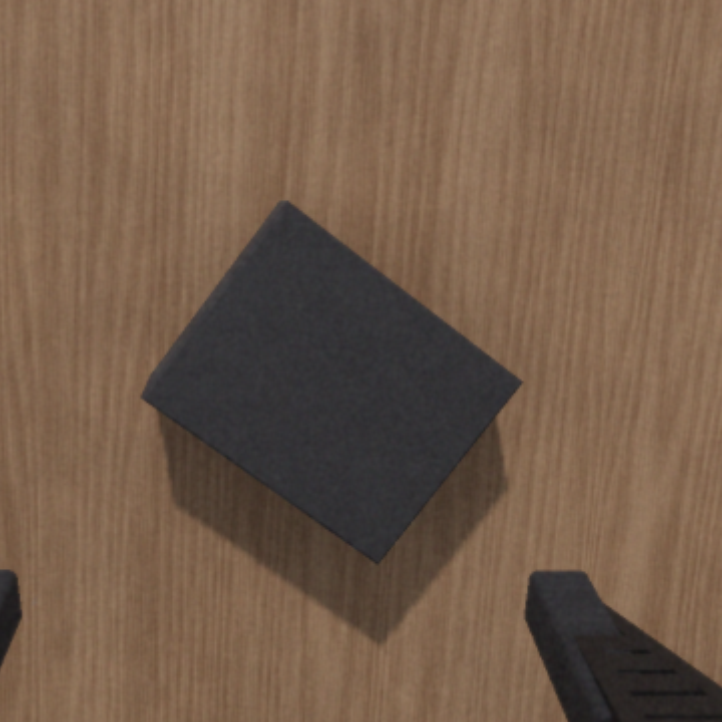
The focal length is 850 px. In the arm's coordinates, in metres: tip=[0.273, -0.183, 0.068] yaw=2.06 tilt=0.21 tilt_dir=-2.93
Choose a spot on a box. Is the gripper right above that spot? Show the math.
Box: pixel (329, 384)
Spot straight below the gripper: (259, 488)
Offset right in the picture ~ 0.014 m
Offset up in the picture ~ 0.030 m
Picture right, in the arm's axes = (cos(yaw), sin(yaw)) = (cos(2.06), sin(2.06)) = (-0.470, 0.883)
Picture up, in the arm's axes = (-sin(yaw), cos(yaw)) = (-0.883, -0.470)
Move = offset right * picture right + offset up * picture up = 0.014 * (-0.470, 0.883) + 0.030 * (-0.883, -0.470) = (-0.033, -0.002) m
New position = tip + move = (0.273, -0.183) + (-0.033, -0.002) = (0.240, -0.185) m
Length of the move = sqrt((-0.033)**2 + (-0.002)**2) = 0.033 m
Lined up (within 0.02 m)? 0.033 >= 0.02, so no
